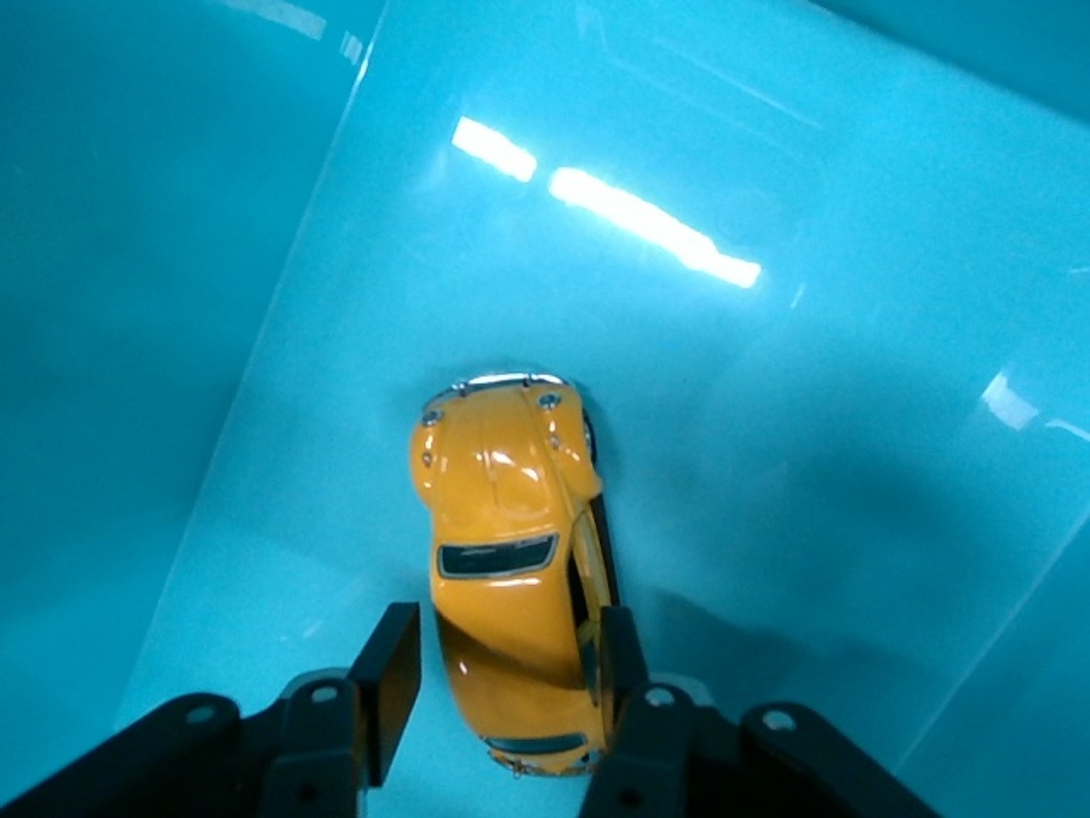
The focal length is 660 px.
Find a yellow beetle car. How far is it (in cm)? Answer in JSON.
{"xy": [510, 588], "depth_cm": 15.3}
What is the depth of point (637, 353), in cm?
17.9
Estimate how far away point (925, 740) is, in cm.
17.8
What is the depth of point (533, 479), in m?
0.159
